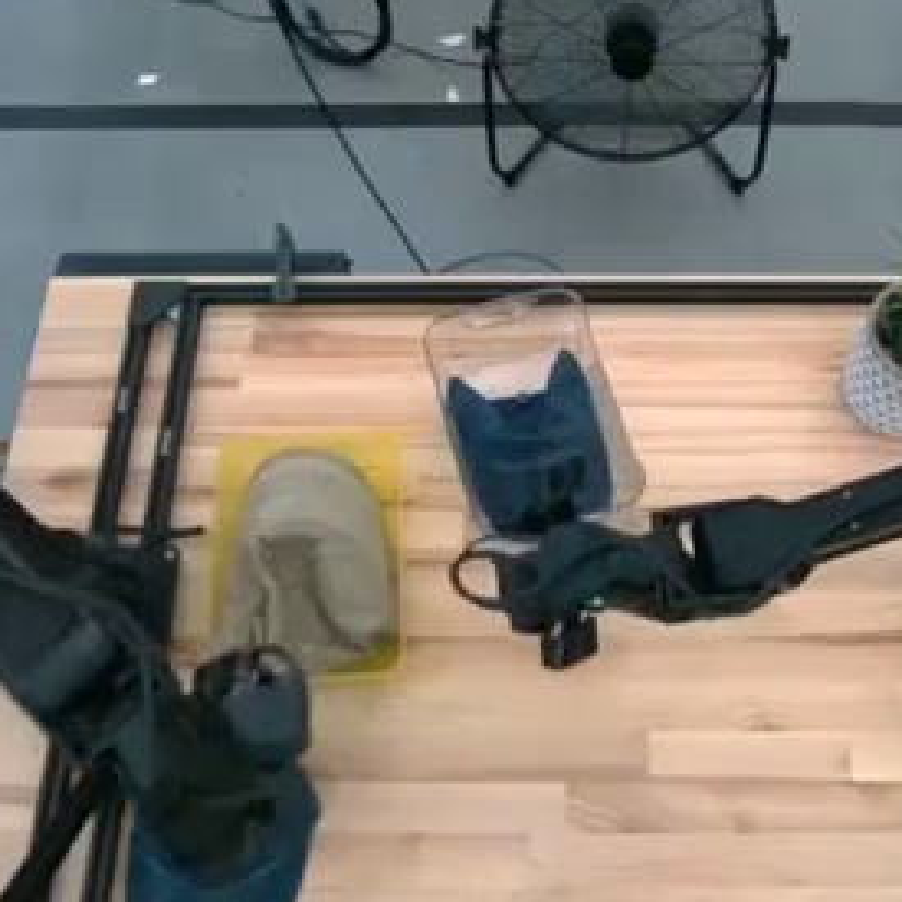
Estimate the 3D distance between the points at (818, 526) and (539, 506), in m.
0.235
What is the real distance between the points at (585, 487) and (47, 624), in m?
0.406
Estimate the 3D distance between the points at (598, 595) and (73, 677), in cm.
33.8
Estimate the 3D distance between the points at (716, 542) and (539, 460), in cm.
16.3
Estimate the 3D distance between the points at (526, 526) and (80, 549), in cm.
38.7
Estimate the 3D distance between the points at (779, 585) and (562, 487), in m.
0.191
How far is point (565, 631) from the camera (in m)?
0.861
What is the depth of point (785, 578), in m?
0.737
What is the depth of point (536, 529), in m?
0.858
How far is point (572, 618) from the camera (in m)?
0.874
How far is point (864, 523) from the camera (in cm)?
70.3
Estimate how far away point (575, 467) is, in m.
0.846
